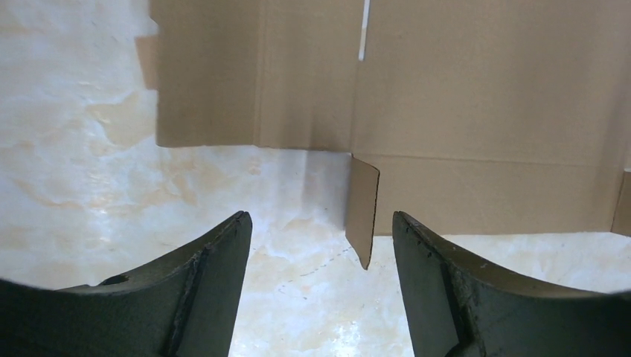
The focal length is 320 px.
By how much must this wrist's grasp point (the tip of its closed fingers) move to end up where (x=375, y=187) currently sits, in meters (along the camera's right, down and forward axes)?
(0.034, -0.014, 0.051)

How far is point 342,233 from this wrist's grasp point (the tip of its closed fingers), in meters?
0.090

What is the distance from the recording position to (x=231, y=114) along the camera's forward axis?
0.198 metres

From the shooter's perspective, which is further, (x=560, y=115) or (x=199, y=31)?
(x=560, y=115)

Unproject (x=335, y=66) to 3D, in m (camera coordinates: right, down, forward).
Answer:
(0.010, -0.072, 0.206)

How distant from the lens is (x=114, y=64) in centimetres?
17.8

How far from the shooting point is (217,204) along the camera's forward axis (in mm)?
209

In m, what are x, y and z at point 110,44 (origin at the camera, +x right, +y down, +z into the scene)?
(-0.116, -0.074, 0.175)

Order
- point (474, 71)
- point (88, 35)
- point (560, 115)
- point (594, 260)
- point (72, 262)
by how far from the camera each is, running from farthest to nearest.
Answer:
point (594, 260) → point (560, 115) → point (474, 71) → point (72, 262) → point (88, 35)

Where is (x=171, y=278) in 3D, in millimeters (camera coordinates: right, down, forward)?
(-35, 24, 75)

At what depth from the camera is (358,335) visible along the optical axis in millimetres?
261

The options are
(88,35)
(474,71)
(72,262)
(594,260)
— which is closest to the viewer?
(88,35)

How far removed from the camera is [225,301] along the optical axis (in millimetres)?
110

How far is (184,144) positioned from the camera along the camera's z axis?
196 millimetres

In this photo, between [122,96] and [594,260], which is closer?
[122,96]

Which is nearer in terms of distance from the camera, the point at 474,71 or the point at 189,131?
the point at 189,131

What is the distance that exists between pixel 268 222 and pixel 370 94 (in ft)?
0.365

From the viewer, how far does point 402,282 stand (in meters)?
0.131

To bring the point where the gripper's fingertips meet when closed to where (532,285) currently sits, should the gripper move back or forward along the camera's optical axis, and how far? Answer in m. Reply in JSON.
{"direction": "back", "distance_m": 0.079}

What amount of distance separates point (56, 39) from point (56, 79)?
0.021 meters

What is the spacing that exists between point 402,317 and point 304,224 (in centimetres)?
12.2

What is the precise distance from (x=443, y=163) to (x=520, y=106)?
0.076 metres

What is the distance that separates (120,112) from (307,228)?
0.449ft

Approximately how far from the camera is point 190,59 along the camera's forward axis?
18.6 centimetres

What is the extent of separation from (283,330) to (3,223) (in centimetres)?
18.9

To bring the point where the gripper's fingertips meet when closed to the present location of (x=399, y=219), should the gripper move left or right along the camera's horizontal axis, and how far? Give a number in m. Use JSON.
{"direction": "right", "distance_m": 0.034}

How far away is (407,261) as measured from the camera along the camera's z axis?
0.123 m
